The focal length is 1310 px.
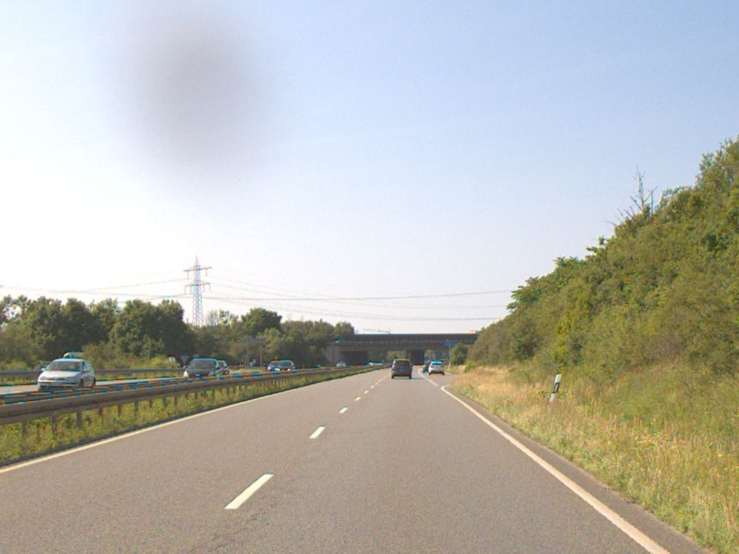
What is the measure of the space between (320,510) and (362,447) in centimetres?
909

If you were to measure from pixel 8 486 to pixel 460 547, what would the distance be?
23.5 feet

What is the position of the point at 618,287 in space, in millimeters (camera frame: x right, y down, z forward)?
(8787, 348, 46043)

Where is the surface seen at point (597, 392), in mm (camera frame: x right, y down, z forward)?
(7111, 3426, 40484)

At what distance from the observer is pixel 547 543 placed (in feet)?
35.0

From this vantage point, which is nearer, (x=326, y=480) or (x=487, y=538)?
(x=487, y=538)

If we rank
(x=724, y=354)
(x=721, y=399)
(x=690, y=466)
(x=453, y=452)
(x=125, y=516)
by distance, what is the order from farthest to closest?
(x=724, y=354) > (x=721, y=399) > (x=453, y=452) > (x=690, y=466) > (x=125, y=516)

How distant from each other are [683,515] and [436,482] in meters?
4.64

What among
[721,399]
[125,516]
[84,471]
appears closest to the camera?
[125,516]

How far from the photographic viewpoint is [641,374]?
37186mm

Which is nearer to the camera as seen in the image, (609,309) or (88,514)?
(88,514)

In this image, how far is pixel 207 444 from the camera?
2302 cm

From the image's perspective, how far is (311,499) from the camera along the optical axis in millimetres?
13972

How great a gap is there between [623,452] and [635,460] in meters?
0.76

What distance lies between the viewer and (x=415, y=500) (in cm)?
1397

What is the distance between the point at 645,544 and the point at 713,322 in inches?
731

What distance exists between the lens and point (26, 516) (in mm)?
12612

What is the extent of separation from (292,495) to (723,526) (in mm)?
5213

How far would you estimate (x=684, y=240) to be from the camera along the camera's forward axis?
4116 cm

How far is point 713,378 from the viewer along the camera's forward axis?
28767mm

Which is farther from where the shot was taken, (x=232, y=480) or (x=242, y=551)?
(x=232, y=480)

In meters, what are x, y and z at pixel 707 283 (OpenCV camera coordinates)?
(8.47, 0.14, 32.55)

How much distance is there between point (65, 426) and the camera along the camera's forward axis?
2751cm
